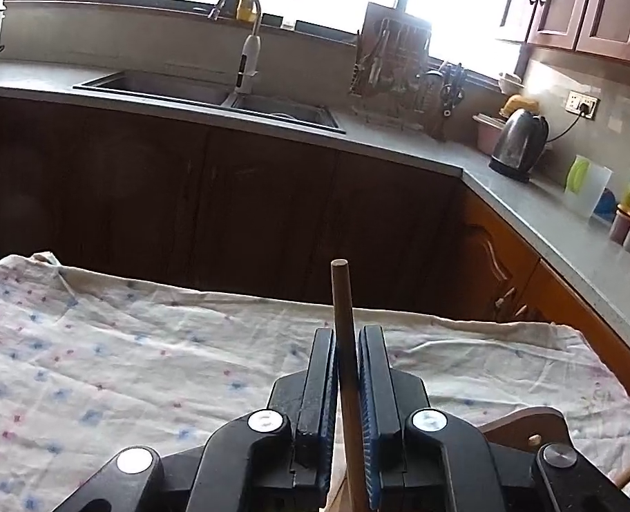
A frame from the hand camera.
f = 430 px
The camera is separated from the spot at column 197, row 272 by 1.248 meters.
The camera sees the flowered cloth located at column 88, row 366 at a depth of 0.333 meters.
The Euclidean distance from the spot at column 621, row 410 to the flowered cloth located at column 88, row 366 measures 0.602 meters.
